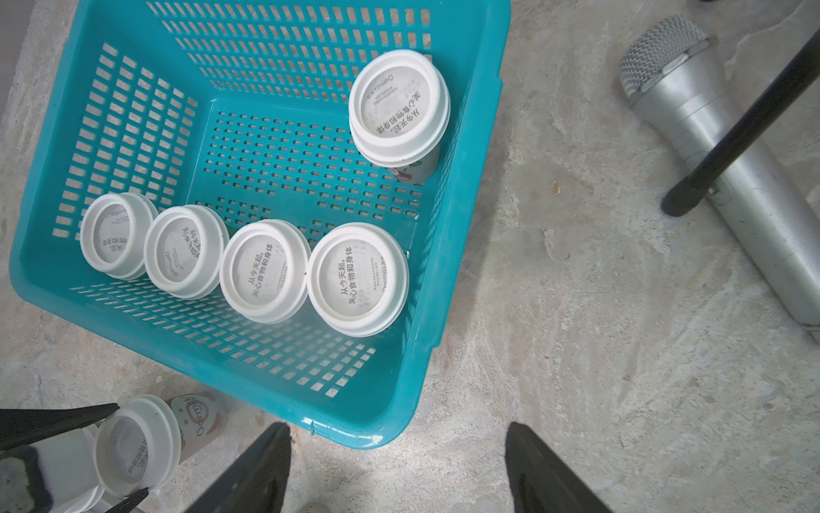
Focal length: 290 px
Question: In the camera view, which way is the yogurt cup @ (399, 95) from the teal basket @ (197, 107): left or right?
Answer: right

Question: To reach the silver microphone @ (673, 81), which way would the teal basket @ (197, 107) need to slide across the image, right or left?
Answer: right

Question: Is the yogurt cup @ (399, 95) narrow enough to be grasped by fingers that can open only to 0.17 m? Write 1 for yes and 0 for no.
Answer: 1

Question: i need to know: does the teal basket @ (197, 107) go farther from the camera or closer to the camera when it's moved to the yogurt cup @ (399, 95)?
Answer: closer

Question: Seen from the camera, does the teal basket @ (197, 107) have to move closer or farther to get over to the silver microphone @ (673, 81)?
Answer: closer

